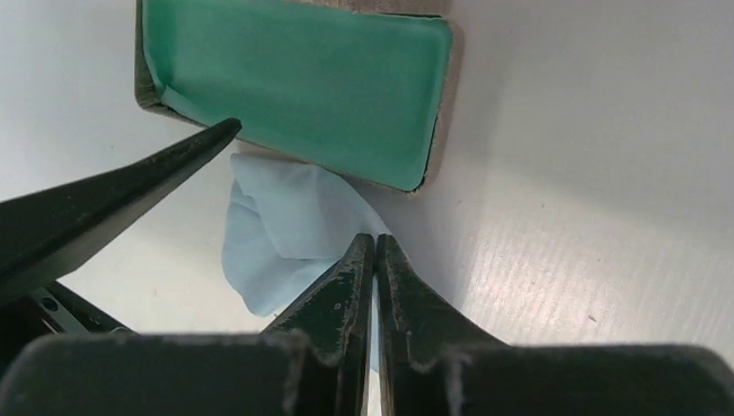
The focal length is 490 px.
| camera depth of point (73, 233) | 0.125 meters |
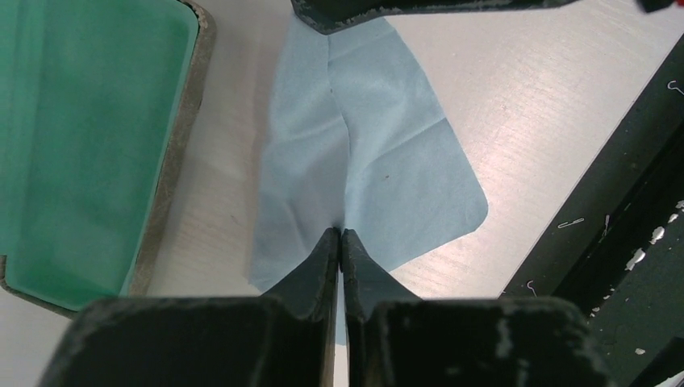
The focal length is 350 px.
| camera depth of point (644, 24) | 0.131 meters |
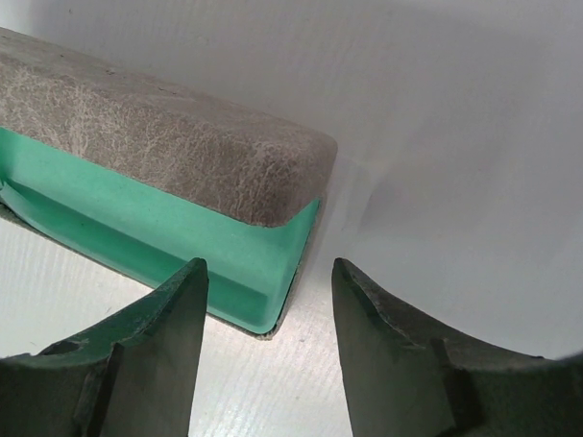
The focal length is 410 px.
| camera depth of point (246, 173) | 0.082 meters |
